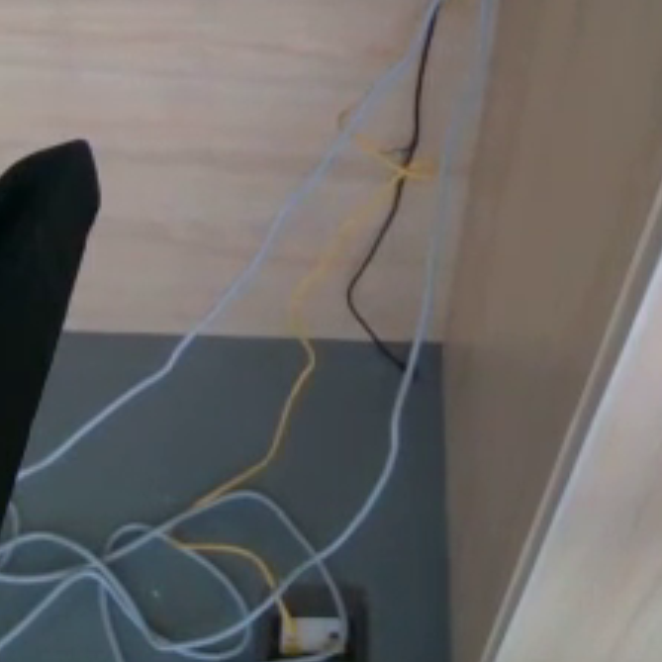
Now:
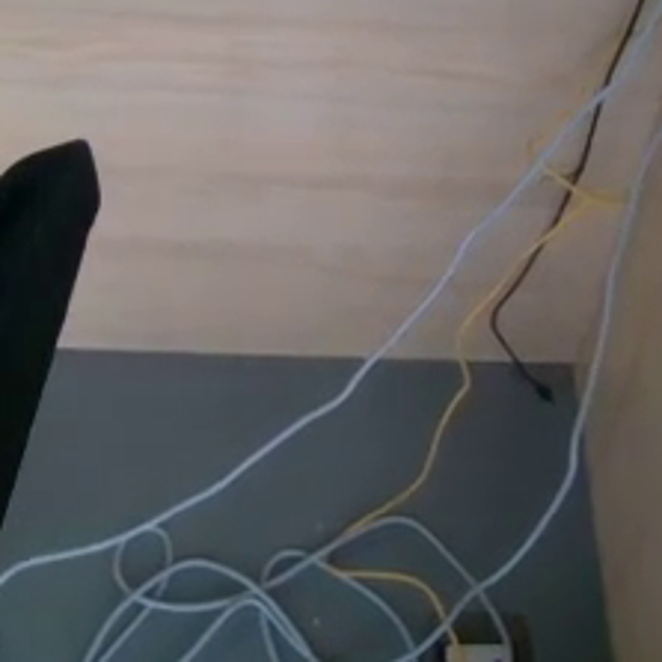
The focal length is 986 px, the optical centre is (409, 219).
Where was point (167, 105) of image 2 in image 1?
out of view
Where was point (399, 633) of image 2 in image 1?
[235, 605]
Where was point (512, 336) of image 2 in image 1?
[369, 314]
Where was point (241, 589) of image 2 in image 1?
[82, 561]
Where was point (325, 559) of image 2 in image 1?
[168, 532]
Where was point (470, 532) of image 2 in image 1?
[313, 506]
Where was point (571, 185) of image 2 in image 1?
[395, 159]
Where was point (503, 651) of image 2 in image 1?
[339, 624]
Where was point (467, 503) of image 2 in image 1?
[318, 479]
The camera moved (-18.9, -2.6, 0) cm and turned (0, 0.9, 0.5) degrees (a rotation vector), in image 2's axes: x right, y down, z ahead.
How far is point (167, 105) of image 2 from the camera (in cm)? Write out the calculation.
Match in image 1: out of view, so can't triangulate
Depth ≈ 96.6 cm
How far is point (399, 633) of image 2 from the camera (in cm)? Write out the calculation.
Match in image 1: (235, 605)
Lens distortion: small
With the camera's turn undone = (235, 605) rotated by (0, -0.9, -0.5) degrees = (222, 608)
Disparity in x = 222 - 399 = -177 px
Pixels from centre = 222 - 409 = -187 px
Depth = (focal length × move right - pixels from centre × move ahead) / disparity = (986 × (-18.9) - (-187) × 0) / (-177) = (-18635.4 - 0) / (-177) = -18635.4 / (-177) = 105.3 cm
